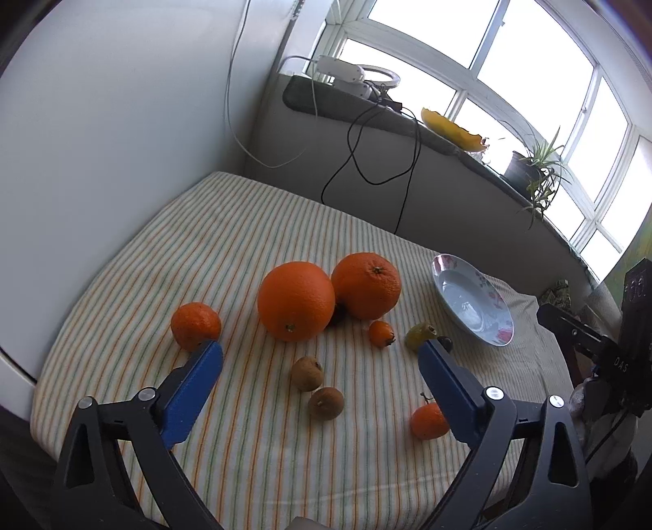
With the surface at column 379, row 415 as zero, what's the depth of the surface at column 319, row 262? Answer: 12.4 centimetres.
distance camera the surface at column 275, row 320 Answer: 18.3 centimetres.
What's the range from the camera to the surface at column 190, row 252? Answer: 24.4 centimetres.
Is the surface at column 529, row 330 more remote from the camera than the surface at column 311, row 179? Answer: No.
